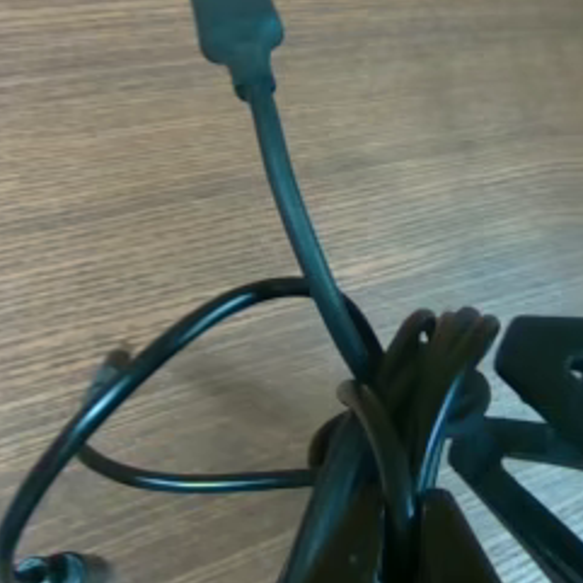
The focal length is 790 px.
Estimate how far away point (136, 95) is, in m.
0.311
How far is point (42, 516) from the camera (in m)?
0.260
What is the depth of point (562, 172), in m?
0.398
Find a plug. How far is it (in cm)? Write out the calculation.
Position in the image: (257, 32)
Endpoints: (199, 42), (282, 25)
Apparent size = √((282 - 199)² + (42 - 25)²) = 85 px
Actual size ≈ 1.4 cm
Distance from the camera = focal length · actual size / apparent size = 790 · 1.4 / 85 = 13.0 cm
